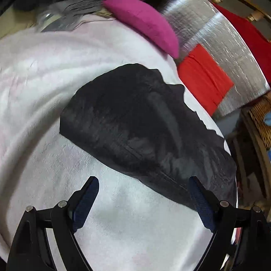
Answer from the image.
I want to know how far the point at column 143, row 149 is from the camera. (in centimetres) Round it. Answer in JSON.
=> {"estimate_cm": 15}
Depth to the point at column 52, row 157, please. (in centimetres) Round it. Answer in JSON.
=> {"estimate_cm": 15}
What's the range from the camera to the point at column 233, row 110 in centimetres? Round it. Answer in JSON.
=> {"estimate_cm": 88}
the depth at the point at column 53, row 81 in centimetres? Round it. Answer in JSON.
=> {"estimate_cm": 18}
If I drew a straight line from the point at column 210, row 43 to the point at column 143, row 149, how long would it be in centimetres? Round it. Answer in JSON.
=> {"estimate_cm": 97}
